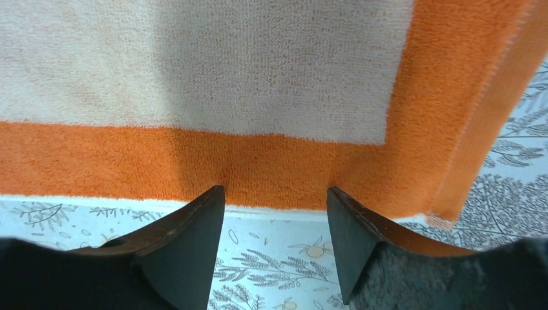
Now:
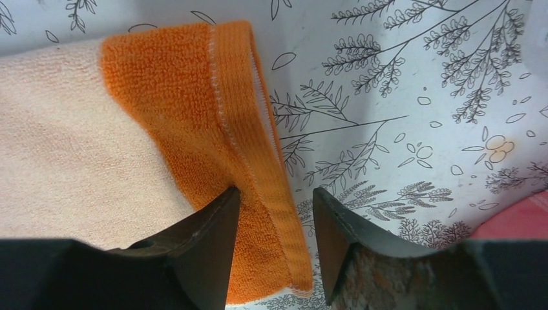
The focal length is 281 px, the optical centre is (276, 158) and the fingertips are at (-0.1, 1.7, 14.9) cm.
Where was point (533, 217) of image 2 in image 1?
out of view
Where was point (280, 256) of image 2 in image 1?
[444, 171]
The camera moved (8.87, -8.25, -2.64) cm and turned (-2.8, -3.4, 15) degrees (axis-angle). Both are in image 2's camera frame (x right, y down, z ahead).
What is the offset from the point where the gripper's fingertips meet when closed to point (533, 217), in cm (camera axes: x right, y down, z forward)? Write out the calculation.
Match in image 1: out of view, so can't triangulate
Depth by eye ≈ 15.5 cm
Right of the camera = (x - centre x) * depth / focal length = (533 - 276) * 15.5 / 281 = 14.2 cm
Down from the camera = (y - centre y) * depth / focal length = (217 - 158) * 15.5 / 281 = 3.3 cm
From the fingertips = (right, down, depth) - fingertips = (14.2, 3.3, 15.5) - (-0.1, 1.7, 14.9) = (14.3, 1.6, 0.6) cm
Would closing now pinch that exact spot? no
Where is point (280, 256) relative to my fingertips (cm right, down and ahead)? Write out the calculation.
Match in image 1: (444, 171)
Lens distortion: small
Corrected for the turn = (444, 171) rotated by (2.8, 3.4, -15) degrees = (464, 110)
Shift in x = 464 - 280 = 184 px
Pixels from centre = 464 - 276 = 188 px
Depth = (focal length * move right - pixels from centre * move ahead) / shift = (281 * 8.87 - 188 * (-2.64)) / 184 = (2492.47 - (-496.32)) / 184 = 2988.79 / 184 = 16.2 cm
Right of the camera = (x - centre x) * depth / focal length = (280 - 276) * 16.2 / 281 = 0.2 cm
Down from the camera = (y - centre y) * depth / focal length = (256 - 158) * 16.2 / 281 = 5.6 cm
From the fingertips = (right, down, depth) - fingertips = (0.2, 5.6, 16.2) - (-0.1, 1.7, 14.9) = (0.3, 3.9, 1.3) cm
Would closing now pinch that exact spot? no
